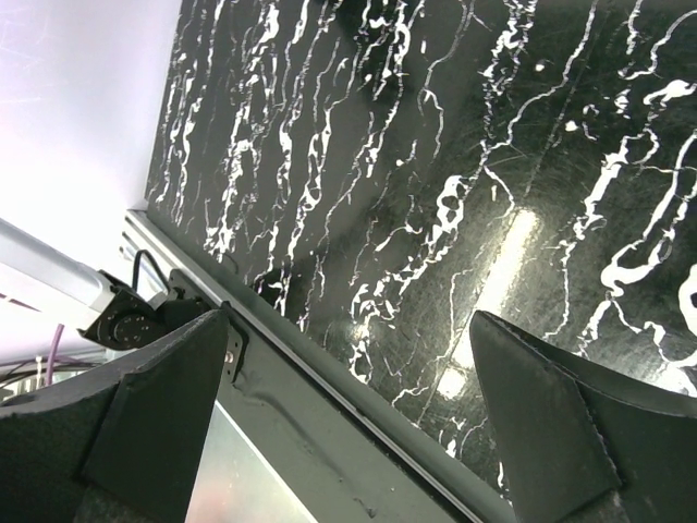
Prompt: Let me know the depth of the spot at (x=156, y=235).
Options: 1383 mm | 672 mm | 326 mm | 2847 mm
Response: 672 mm

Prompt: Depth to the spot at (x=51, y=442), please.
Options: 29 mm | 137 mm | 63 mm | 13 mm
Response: 63 mm

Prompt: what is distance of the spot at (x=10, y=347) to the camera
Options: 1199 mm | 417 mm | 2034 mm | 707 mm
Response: 707 mm

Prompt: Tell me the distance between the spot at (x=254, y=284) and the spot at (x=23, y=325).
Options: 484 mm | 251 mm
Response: 484 mm

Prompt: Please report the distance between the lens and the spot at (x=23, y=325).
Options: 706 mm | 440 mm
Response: 706 mm

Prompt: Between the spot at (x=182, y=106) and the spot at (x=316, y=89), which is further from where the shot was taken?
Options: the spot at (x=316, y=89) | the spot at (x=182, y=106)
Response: the spot at (x=182, y=106)

